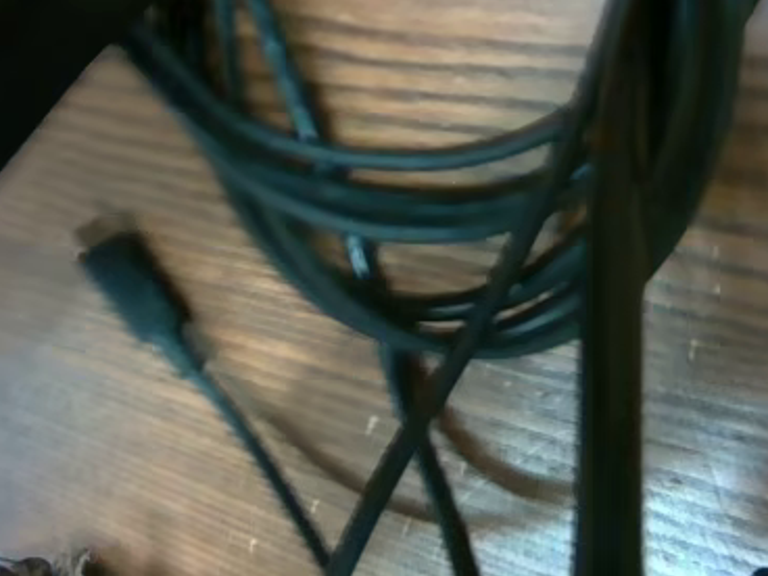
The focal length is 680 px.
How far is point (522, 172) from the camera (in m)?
0.108
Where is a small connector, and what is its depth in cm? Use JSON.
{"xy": [120, 261], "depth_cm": 15.1}
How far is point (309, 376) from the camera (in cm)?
13.9
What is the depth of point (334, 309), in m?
0.131
